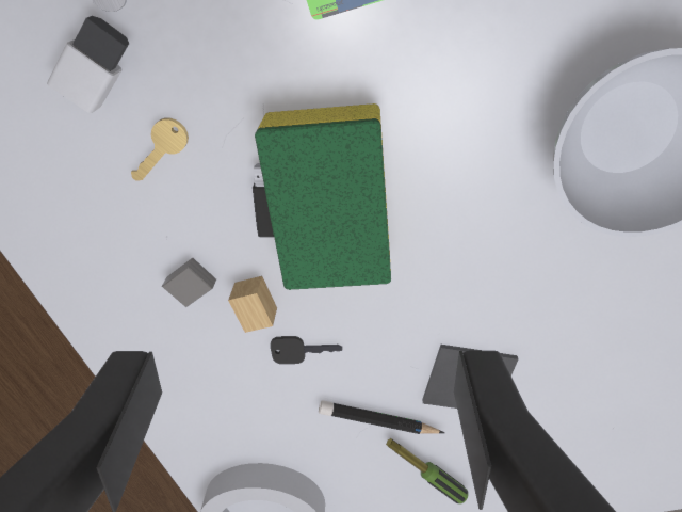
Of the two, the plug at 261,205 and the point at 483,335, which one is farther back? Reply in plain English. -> That would be the point at 483,335.
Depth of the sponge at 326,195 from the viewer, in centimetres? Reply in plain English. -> That's 30.4 centimetres.
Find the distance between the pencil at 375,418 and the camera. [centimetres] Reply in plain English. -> Its depth is about 43.0 centimetres.
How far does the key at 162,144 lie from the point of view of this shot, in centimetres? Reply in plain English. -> The key at 162,144 sits about 32.4 centimetres away.
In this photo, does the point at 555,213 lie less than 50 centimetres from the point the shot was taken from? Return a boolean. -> True
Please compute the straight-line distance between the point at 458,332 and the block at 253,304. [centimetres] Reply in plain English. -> About 14.6 centimetres apart.
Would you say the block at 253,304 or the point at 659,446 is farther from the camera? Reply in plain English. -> The point at 659,446.
